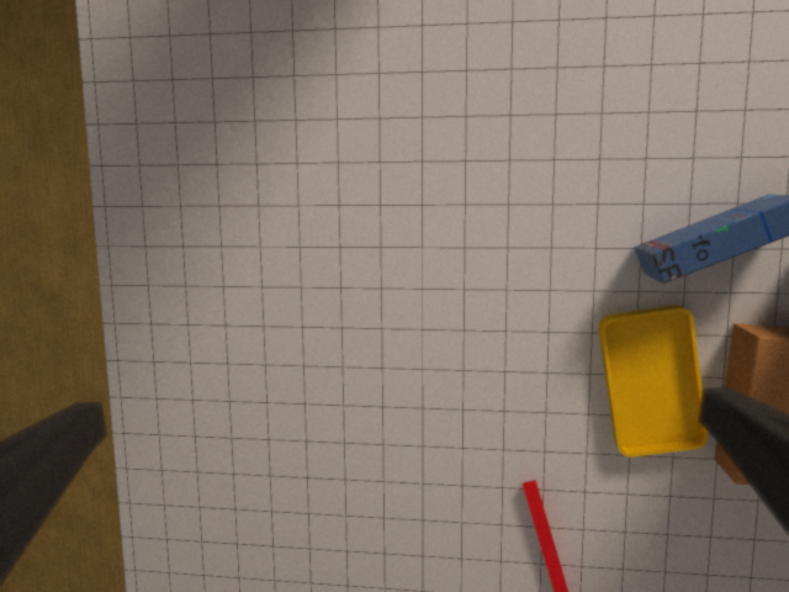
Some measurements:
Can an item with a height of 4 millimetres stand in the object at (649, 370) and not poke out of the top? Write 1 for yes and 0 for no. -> 1
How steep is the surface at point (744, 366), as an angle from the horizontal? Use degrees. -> approximately 90 degrees
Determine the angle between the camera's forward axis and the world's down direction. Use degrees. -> approximately 12 degrees
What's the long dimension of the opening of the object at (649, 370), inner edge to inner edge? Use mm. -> approximately 75 millimetres
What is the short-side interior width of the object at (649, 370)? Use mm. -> approximately 44 millimetres
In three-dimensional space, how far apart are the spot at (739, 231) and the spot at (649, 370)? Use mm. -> approximately 91 millimetres
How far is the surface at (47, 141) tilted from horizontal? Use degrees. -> approximately 0 degrees
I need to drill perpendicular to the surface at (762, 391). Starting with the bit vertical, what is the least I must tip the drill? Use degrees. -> approximately 0 degrees
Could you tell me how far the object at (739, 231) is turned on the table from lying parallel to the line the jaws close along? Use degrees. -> approximately 22 degrees
